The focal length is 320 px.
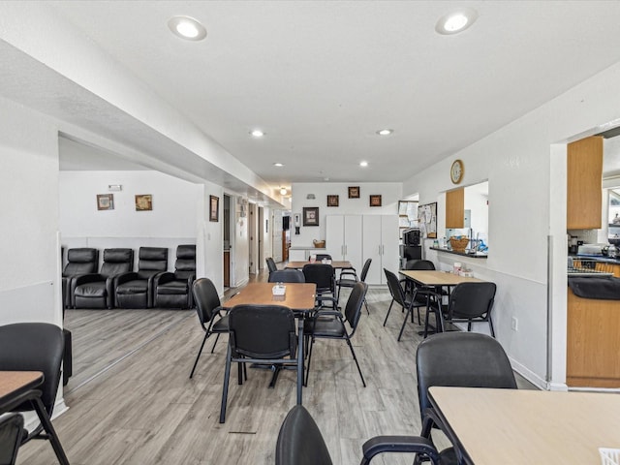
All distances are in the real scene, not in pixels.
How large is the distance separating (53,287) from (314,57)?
2.57 metres

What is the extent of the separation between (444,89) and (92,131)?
304 cm

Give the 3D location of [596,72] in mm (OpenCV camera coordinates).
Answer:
(2054, -1151, 2283)

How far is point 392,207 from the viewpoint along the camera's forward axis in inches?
313

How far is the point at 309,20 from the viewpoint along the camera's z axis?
5.70ft

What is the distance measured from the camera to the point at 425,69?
2262 mm

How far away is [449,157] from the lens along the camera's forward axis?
4.94 metres

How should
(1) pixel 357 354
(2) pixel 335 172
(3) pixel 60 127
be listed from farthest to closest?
(2) pixel 335 172
(1) pixel 357 354
(3) pixel 60 127

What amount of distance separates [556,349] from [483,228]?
6.10m

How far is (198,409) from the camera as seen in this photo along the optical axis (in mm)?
2469

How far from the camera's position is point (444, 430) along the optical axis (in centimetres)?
111

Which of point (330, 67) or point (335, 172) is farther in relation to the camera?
point (335, 172)

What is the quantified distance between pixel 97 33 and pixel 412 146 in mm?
3723

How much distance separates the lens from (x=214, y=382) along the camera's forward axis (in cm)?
291

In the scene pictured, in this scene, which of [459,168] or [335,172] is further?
[335,172]

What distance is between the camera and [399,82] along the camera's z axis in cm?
248

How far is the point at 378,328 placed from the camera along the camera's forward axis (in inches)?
175

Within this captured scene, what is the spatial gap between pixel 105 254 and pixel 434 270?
227 inches

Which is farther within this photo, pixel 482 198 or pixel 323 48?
pixel 482 198

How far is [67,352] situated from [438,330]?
3.82m

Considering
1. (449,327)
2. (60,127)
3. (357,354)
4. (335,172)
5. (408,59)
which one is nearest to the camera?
(408,59)

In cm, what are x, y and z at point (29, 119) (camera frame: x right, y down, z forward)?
(-198, -80, 224)

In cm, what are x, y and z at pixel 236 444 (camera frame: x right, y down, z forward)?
(-48, 138, 207)
